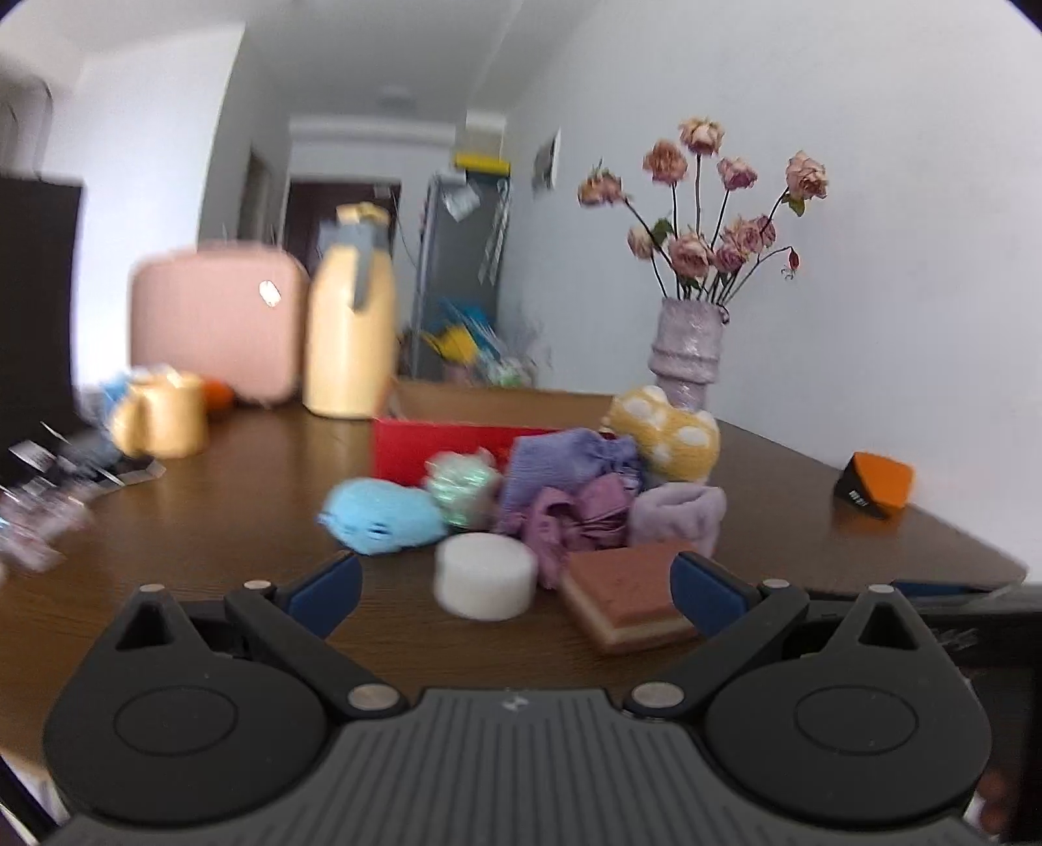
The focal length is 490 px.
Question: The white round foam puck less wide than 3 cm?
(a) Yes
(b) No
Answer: b

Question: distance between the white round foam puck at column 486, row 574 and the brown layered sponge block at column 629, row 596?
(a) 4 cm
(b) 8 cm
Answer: b

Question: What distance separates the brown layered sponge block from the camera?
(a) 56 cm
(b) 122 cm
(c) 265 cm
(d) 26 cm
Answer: d

